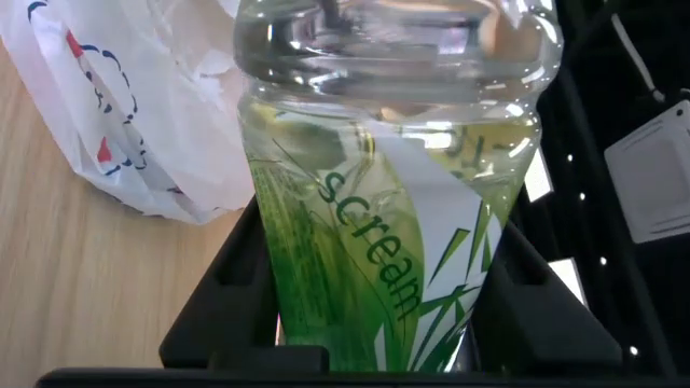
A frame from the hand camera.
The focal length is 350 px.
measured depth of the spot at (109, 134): 18.4 cm
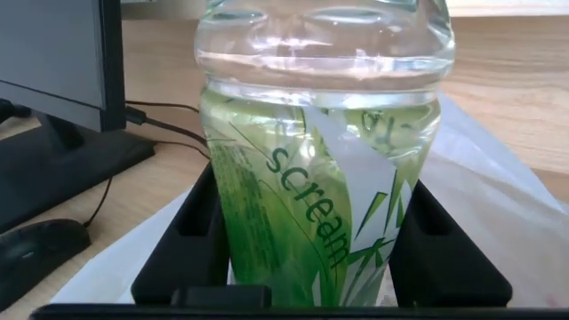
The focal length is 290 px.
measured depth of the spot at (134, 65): 44.9 cm
